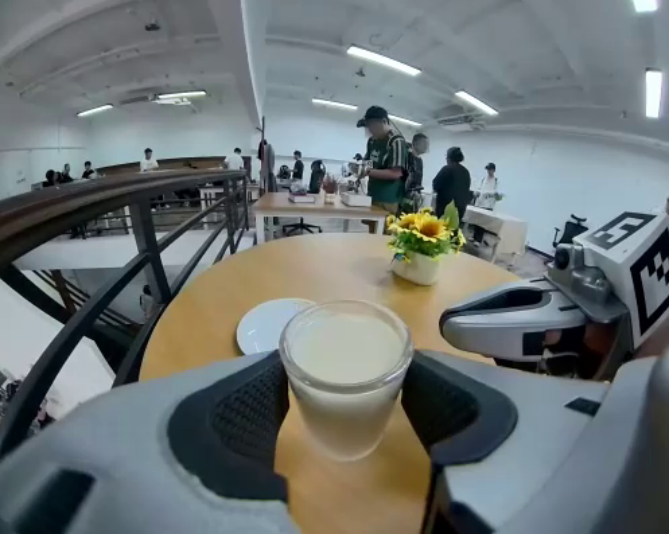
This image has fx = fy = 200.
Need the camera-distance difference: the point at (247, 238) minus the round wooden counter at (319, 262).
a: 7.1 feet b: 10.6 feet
a
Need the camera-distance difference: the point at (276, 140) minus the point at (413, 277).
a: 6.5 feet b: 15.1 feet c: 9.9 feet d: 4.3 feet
b
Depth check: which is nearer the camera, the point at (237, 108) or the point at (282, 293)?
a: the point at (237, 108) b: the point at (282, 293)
b
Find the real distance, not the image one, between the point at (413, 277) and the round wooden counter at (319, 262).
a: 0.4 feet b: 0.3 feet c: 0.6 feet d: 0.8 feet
d
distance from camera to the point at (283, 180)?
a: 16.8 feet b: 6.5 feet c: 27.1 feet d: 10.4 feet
a
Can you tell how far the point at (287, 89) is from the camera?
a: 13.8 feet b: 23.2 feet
a
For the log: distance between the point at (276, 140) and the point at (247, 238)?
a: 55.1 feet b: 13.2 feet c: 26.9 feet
b
